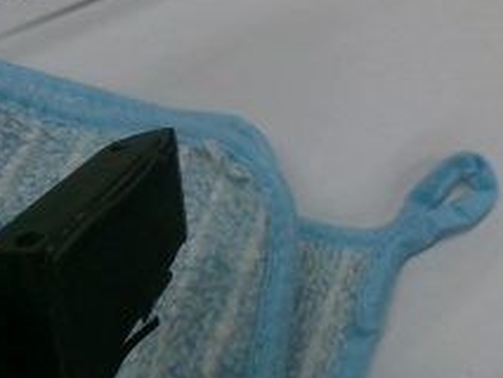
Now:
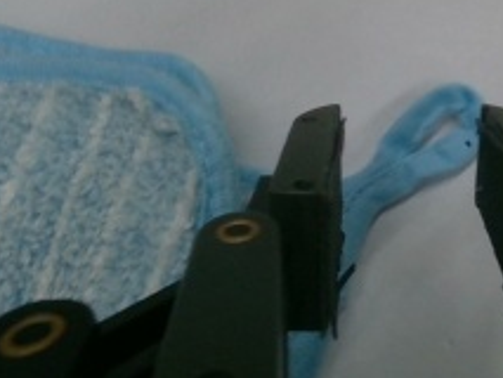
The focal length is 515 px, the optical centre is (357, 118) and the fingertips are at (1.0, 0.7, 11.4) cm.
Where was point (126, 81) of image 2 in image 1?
[201, 135]
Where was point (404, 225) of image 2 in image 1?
[427, 270]
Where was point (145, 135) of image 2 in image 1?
[219, 180]
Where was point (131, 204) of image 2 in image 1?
[210, 236]
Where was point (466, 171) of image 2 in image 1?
[478, 226]
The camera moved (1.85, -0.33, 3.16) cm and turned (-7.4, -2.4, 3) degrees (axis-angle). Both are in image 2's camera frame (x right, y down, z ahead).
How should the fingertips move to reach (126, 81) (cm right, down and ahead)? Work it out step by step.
Match in image 1: (201, 135)
Lens distortion: small
Corrected for the turn = (201, 135) rotated by (7.4, 2.4, -3) degrees = (223, 76)
Shift in x = 223 − 126 = 97 px
Pixels from centre = 223 − 357 = -134 px
Depth = (focal length × move right − pixels from centre × move ahead) ÷ shift = (515 × 1.85 − (-134) × 3.16) ÷ 97 = (952.75 − (-423.44)) ÷ 97 = 1376.19 ÷ 97 = 14.2 cm
Right of the camera = (x − centre x) × depth ÷ focal length = (126 − 357) × 14.2 ÷ 515 = -6.4 cm
Down from the camera = (y − centre y) × depth ÷ focal length = (81 − 118) × 14.2 ÷ 515 = -1.0 cm
From the fingertips = (right, down, depth) − fingertips = (-6.4, -1.0, 14.2) − (1.0, 0.7, 11.4) = (-7.4, -1.7, 2.8) cm
Between the fingers? no
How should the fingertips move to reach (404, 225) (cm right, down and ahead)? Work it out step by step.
Match in image 1: (427, 270)
Lens distortion: small
Corrected for the turn = (427, 270) rotated by (7.4, 2.4, -3) degrees = (453, 196)
Shift in x = 453 − 404 = 49 px
Pixels from centre = 453 − 357 = 96 px
Depth = (focal length × move right − pixels from centre × move ahead) ÷ shift = (515 × 1.85 − 96 × 3.16) ÷ 49 = (952.75 − 303.36) ÷ 49 = 649.39 ÷ 49 = 13.3 cm
Right of the camera = (x − centre x) × depth ÷ focal length = (404 − 357) × 13.3 ÷ 515 = 1.2 cm
Down from the camera = (y − centre y) × depth ÷ focal length = (225 − 118) × 13.3 ÷ 515 = 2.8 cm
From the fingertips = (right, down, depth) − fingertips = (1.2, 2.8, 13.3) − (1.0, 0.7, 11.4) = (0.2, 2.1, 1.9) cm
Between the fingers? no
